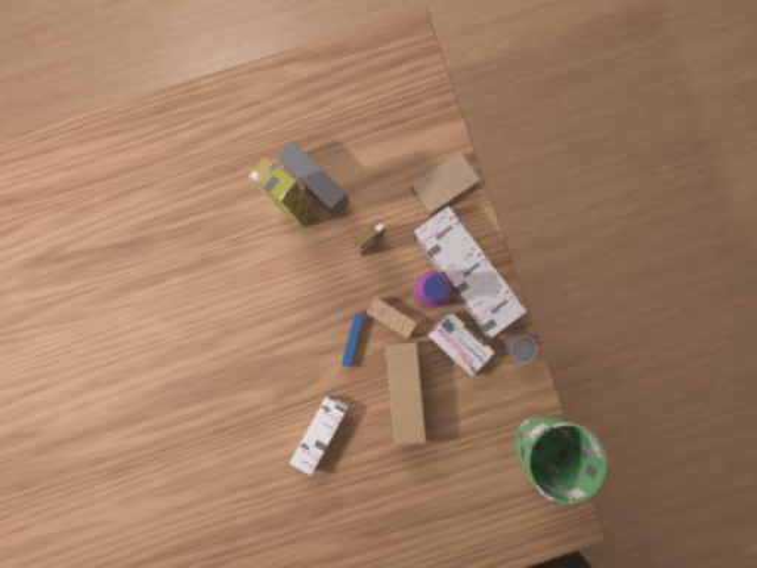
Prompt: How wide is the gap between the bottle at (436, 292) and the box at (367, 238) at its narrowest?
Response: Approximately 7.7 cm.

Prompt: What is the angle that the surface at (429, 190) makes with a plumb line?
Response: Approximately 90 degrees.

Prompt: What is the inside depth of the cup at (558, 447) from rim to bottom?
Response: Approximately 10.6 cm.

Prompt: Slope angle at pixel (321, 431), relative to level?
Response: Approximately 0 degrees.

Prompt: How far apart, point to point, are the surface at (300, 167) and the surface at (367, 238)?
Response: Approximately 13.8 cm.

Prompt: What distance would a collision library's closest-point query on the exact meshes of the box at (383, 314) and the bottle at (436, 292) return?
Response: Approximately 2.4 cm.

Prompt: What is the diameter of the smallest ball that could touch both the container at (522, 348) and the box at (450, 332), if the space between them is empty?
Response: Approximately 2.0 cm.

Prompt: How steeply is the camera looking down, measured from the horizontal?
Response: Approximately 86 degrees.

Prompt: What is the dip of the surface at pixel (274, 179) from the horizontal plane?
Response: Approximately 0 degrees.

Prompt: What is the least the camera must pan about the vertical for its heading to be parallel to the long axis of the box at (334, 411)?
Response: Approximately 31 degrees.

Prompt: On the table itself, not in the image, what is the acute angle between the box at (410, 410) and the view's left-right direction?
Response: Approximately 85 degrees.

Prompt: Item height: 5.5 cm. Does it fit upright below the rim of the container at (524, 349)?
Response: Nope.

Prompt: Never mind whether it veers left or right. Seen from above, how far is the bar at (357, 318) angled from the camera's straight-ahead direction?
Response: Approximately 17 degrees.

